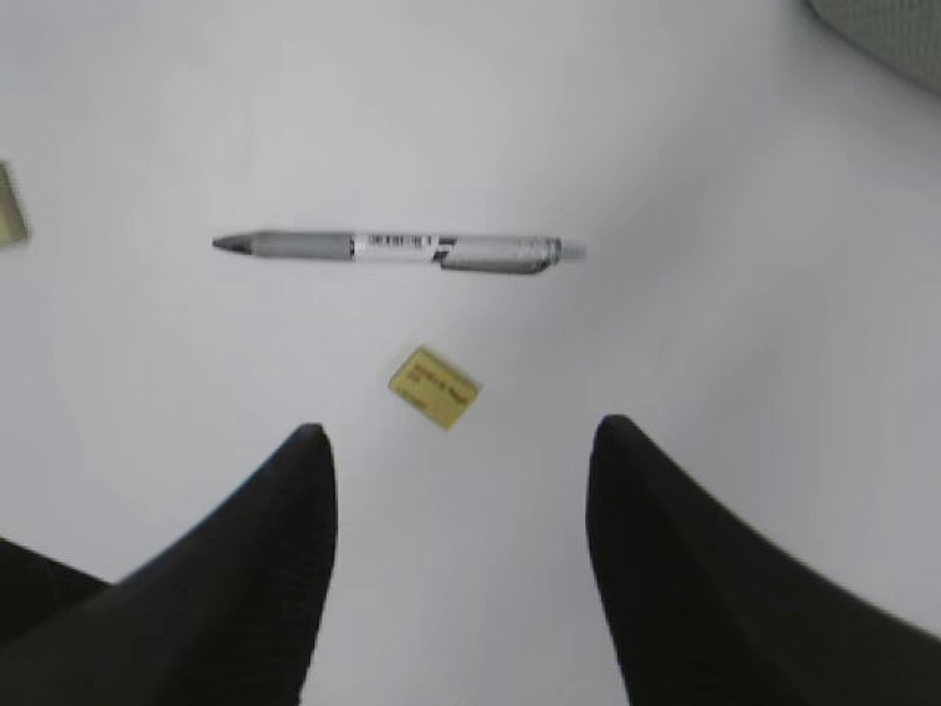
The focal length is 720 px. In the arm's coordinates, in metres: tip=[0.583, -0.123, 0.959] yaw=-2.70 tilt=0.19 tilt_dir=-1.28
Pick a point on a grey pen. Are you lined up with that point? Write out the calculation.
Grey pen: pixel (399, 247)
Where the gripper would land: (444, 281)
Gap right in the picture ≈ -0.018 m
Gap up in the picture ≈ 0.015 m
Picture right, in the arm's axes = (cos(yaw), sin(yaw)) = (cos(-2.70), sin(-2.70)) = (-0.904, -0.427)
Picture up, in the arm's axes = (-sin(yaw), cos(yaw)) = (0.427, -0.904)
Move = gap right × picture right + gap up × picture up = -0.018 × (-0.904, -0.427) + 0.015 × (0.427, -0.904) = (0.023, -0.006) m
Target = tip + move = (0.583, -0.123) + (0.023, -0.006) = (0.606, -0.129) m
Distance to move = √(0.023² + (-0.006)²) = 0.024 m
Lined up (within 0.02 m)? 0.024 ≥ 0.02, so no
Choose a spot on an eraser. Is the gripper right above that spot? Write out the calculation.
Eraser: pixel (437, 389)
Where the gripper would land: (444, 281)
Gap right in the picture ≈ -0.004 m
Gap up in the picture ≈ -0.043 m
Picture right, in the arm's axes = (cos(yaw), sin(yaw)) = (cos(-2.70), sin(-2.70)) = (-0.904, -0.427)
Picture up, in the arm's axes = (-sin(yaw), cos(yaw)) = (0.427, -0.904)
Move = gap right × picture right + gap up × picture up = -0.004 × (-0.904, -0.427) + (-0.043) × (0.427, -0.904) = (-0.015, 0.041) m
Target = tip + move = (0.583, -0.123) + (-0.015, 0.041) = (0.568, -0.082) m
Distance to move = √((-0.015)² + 0.041²) = 0.044 m
Lined up (within 0.02 m)? 0.044 ≥ 0.02, so no
